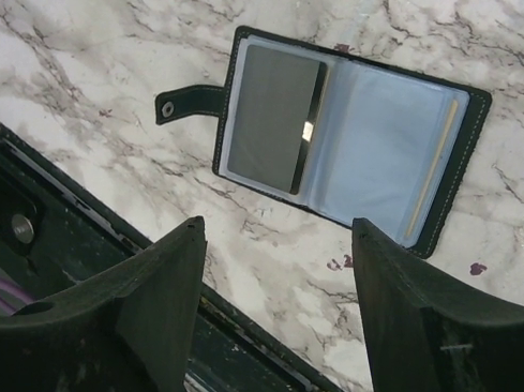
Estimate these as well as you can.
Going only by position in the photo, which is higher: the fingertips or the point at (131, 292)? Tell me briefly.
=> The fingertips are higher in the photo.
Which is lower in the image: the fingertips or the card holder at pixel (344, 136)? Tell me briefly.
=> In the image, the fingertips appear lower than the card holder at pixel (344, 136).
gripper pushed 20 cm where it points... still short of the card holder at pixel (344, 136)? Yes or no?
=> No.
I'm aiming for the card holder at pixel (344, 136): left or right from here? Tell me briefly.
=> Relative to the gripper, the card holder at pixel (344, 136) is on the right.
